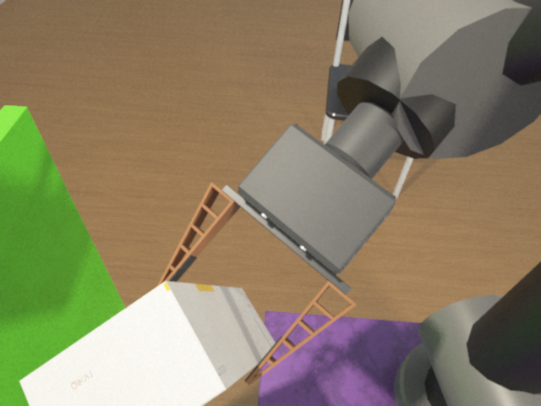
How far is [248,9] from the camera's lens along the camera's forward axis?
339.0cm

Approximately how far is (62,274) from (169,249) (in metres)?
1.360

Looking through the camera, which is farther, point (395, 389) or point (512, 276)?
point (512, 276)

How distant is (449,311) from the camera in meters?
0.443

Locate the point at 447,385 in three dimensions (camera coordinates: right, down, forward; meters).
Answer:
(0.184, 0.190, 0.426)

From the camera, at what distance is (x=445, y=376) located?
0.429m

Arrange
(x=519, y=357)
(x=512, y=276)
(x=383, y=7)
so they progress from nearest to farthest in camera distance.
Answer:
(x=383, y=7) → (x=519, y=357) → (x=512, y=276)

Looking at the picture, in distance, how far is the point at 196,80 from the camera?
266.6cm

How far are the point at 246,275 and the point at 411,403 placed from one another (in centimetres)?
125.0

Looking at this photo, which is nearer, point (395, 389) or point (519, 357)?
point (519, 357)

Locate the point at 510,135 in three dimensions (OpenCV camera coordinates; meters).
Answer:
(0.170, -0.047, 0.289)

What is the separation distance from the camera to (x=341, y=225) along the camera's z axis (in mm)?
259

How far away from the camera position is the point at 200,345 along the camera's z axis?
0.195m

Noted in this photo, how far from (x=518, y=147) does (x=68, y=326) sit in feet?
8.293

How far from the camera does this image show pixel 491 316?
1.263ft

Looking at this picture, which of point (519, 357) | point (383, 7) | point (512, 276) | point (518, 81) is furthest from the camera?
point (512, 276)

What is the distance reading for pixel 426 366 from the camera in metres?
0.526

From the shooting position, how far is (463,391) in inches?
15.93

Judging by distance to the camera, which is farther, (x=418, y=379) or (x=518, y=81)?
(x=418, y=379)

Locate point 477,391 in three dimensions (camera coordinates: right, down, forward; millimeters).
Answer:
(200, 182, 395)

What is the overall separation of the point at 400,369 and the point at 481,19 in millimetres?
449

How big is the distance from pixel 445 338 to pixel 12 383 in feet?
1.404

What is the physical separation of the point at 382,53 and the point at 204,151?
200.4cm
